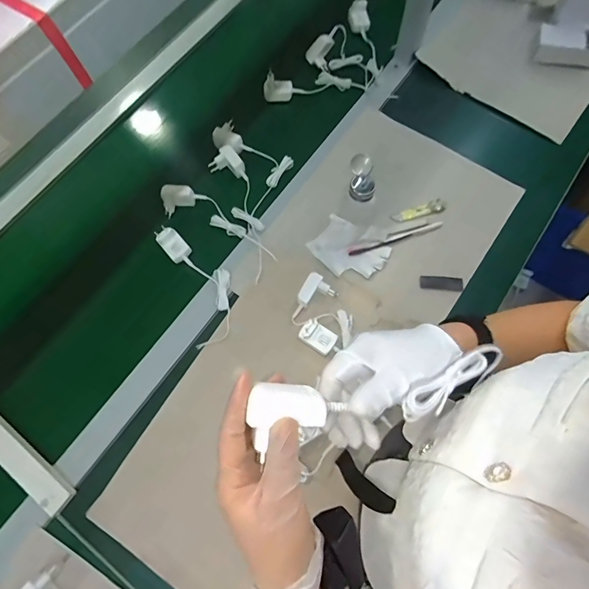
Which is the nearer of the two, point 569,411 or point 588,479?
point 588,479

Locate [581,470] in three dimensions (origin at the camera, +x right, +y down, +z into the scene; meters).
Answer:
(0.165, 0.101, 0.214)

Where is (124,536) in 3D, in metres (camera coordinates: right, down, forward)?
(-0.246, 0.350, 0.540)

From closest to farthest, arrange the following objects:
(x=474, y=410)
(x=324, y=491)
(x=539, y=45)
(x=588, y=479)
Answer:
(x=588, y=479) < (x=474, y=410) < (x=324, y=491) < (x=539, y=45)

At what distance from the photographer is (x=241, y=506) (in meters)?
0.259

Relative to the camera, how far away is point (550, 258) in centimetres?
103.2

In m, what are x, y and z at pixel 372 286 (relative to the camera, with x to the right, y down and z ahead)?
(0.139, -0.015, 0.666)

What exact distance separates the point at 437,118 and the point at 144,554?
40.85 inches

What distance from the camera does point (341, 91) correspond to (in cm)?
82.7

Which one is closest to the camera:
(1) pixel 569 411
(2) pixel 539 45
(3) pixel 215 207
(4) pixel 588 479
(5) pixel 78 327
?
(4) pixel 588 479

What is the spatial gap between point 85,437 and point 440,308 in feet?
2.066

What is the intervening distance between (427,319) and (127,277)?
1.736 feet

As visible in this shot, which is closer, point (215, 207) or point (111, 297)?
point (111, 297)

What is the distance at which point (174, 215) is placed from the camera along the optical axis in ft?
2.367

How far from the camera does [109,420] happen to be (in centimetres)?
60.7

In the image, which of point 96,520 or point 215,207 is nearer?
point 96,520

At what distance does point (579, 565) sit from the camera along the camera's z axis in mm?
189

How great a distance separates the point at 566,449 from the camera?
9.00 inches

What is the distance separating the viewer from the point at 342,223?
0.649m

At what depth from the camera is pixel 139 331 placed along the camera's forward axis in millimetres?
643

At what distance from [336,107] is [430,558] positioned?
2.799 feet

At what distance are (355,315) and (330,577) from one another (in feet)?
1.364

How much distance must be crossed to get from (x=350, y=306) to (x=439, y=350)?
0.335 metres
